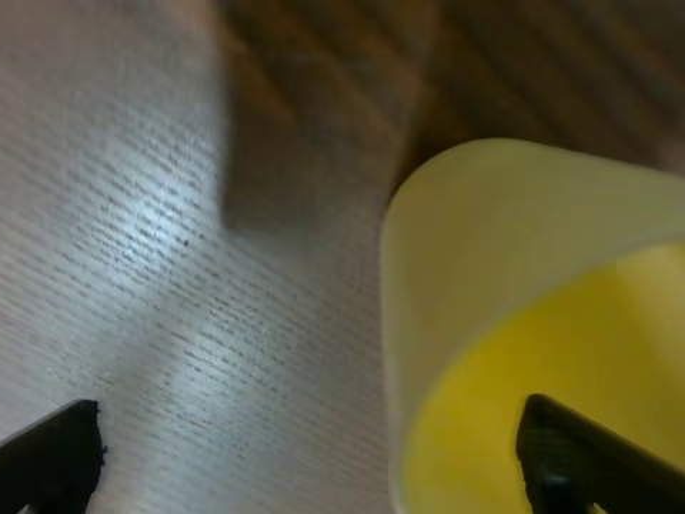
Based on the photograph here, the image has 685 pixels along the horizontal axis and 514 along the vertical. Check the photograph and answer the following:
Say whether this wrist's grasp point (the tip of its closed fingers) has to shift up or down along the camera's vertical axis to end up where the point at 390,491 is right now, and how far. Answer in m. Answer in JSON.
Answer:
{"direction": "down", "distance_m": 0.063}

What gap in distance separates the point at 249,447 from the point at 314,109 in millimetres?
128

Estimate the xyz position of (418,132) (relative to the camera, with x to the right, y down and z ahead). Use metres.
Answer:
(0.020, -0.034, 0.127)

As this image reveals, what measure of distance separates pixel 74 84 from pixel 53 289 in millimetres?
65

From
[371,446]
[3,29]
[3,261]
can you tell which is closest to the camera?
[3,29]

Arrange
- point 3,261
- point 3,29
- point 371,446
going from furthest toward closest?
point 371,446
point 3,261
point 3,29

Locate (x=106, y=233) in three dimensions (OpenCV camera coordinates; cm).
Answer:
(-7.1, -0.7, 13.3)

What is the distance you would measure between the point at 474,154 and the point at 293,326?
7.7 cm

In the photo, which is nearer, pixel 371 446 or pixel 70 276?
pixel 70 276

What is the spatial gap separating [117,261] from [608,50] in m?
0.147

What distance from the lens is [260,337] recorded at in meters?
0.154

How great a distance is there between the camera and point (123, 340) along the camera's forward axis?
15.0 cm

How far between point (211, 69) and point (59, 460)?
94mm

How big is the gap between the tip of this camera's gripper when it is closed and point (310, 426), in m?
0.084

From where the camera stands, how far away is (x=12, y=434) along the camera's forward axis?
0.165m

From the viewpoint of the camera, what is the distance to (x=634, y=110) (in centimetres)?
13.0

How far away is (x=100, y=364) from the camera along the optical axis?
0.505 ft

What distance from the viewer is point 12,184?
124mm

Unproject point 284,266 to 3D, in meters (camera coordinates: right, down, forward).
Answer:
(-0.018, 0.003, 0.142)

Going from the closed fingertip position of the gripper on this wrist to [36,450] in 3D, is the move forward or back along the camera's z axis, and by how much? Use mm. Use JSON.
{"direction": "back", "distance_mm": 24}

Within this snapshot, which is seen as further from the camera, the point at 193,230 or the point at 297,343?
the point at 297,343

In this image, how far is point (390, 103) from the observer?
0.123m

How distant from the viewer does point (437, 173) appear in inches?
4.73

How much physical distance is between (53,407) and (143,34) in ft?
0.441

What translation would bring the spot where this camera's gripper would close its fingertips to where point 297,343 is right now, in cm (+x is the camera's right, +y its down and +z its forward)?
(-0.6, -0.5, 6.1)

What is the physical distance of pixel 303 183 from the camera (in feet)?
0.430
